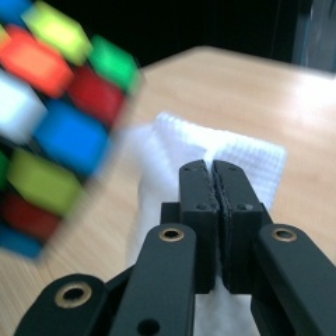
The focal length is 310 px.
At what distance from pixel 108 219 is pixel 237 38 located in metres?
1.32

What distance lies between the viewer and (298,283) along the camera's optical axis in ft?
0.21

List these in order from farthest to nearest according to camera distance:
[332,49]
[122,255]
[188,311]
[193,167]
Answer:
[332,49] → [122,255] → [193,167] → [188,311]

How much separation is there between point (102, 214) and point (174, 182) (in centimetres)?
15.1

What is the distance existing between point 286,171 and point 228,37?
1.26 metres

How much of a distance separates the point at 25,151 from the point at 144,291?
3.9 cm

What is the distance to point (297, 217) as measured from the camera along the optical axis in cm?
25.1

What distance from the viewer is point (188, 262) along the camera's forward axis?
0.242 ft

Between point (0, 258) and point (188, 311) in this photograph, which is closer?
point (188, 311)

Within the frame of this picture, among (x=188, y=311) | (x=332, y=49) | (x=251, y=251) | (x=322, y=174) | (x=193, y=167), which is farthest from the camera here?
(x=332, y=49)

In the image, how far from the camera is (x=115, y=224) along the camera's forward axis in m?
0.27

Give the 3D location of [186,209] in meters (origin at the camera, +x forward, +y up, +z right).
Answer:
(0.095, -0.013, 0.006)

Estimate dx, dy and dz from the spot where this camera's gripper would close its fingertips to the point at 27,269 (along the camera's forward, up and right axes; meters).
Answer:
(0.130, -0.073, -0.124)

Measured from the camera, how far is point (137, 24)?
122.9cm

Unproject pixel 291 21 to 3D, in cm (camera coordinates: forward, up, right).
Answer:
(125.8, 62.2, 52.6)

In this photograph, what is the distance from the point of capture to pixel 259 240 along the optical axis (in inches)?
3.27

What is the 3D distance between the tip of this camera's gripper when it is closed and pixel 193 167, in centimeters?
1.7

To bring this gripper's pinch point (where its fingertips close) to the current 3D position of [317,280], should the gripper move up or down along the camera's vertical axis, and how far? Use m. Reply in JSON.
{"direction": "down", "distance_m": 0.018}

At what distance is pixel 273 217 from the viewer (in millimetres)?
254

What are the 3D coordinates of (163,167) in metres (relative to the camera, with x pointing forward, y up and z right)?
(0.153, 0.000, -0.002)

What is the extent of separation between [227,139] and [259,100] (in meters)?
0.31

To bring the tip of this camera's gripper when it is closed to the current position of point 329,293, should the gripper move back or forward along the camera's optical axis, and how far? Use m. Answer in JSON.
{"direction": "back", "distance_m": 0.050}

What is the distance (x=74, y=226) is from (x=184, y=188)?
191 millimetres

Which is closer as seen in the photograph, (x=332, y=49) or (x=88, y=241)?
(x=88, y=241)

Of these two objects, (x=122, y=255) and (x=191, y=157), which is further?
(x=122, y=255)

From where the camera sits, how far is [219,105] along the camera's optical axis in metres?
0.42

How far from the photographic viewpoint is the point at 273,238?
3.22 inches
